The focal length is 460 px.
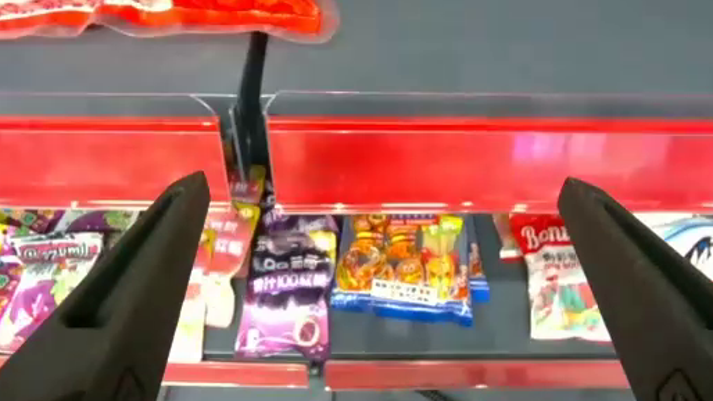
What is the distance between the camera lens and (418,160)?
175 mm

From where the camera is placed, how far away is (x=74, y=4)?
0.191 metres

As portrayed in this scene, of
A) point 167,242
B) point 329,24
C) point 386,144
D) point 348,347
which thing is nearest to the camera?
point 167,242

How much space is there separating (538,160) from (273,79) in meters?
0.107

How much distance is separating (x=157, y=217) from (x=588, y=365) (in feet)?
1.768

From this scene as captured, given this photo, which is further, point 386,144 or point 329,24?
point 329,24

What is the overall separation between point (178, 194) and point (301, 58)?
9.5 centimetres

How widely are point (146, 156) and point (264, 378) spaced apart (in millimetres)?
408

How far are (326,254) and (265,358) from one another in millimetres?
137

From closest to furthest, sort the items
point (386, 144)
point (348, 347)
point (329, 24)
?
point (386, 144) → point (329, 24) → point (348, 347)

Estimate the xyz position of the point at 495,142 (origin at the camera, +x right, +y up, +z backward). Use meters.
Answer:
(0.052, 0.022, -0.172)

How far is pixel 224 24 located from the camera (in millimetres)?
191

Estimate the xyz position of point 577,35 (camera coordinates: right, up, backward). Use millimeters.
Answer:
(93, 70, -193)

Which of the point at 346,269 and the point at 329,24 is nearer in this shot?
the point at 329,24

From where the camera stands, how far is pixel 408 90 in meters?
0.173

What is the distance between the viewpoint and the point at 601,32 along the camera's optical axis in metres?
0.195

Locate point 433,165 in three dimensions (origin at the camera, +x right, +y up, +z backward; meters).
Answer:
(0.030, 0.013, -0.177)

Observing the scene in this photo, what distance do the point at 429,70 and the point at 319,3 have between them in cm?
6.1

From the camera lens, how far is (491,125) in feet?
0.561

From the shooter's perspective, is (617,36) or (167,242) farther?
(617,36)

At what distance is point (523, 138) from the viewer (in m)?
0.171

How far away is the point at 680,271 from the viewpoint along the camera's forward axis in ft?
0.291

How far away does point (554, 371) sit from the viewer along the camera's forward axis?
1.675 feet
